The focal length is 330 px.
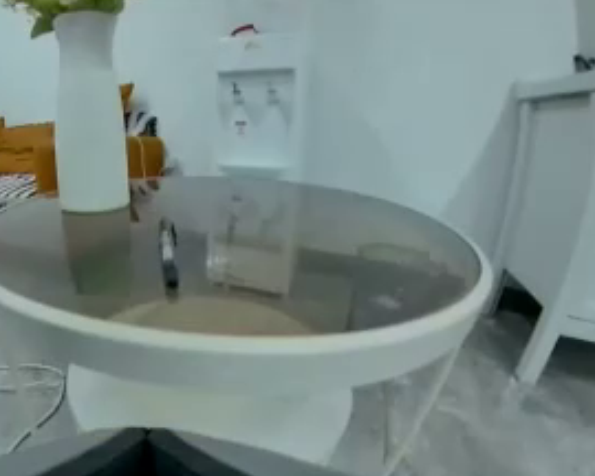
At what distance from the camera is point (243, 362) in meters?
0.150

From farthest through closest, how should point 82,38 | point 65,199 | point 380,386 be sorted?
point 380,386 > point 65,199 > point 82,38

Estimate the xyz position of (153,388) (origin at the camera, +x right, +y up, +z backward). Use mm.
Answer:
(-193, -221, -417)

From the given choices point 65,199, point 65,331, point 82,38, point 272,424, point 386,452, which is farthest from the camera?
point 386,452

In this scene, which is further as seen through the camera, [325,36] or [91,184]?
[325,36]

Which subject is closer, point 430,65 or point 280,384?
point 280,384

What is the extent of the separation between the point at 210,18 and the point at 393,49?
72.8 cm

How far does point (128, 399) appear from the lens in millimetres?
383

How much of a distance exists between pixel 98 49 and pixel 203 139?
3.716 ft

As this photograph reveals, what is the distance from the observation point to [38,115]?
58.20 inches

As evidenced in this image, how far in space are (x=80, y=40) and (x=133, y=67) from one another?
130.7 cm

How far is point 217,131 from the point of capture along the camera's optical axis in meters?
1.086

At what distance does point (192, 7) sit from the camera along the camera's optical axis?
124.9cm

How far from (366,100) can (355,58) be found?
0.159 m

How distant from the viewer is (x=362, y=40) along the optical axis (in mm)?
1223

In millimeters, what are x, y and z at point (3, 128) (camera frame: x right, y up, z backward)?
(-1648, 716, -1385)

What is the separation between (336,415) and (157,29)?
1591 millimetres

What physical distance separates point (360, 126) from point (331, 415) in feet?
3.604

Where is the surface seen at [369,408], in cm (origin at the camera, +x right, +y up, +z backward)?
(18.4, -37.8, -75.1)

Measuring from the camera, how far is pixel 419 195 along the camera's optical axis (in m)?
1.345

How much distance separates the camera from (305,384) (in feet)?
0.536

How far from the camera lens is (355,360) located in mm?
172

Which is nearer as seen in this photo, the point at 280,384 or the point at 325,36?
the point at 280,384
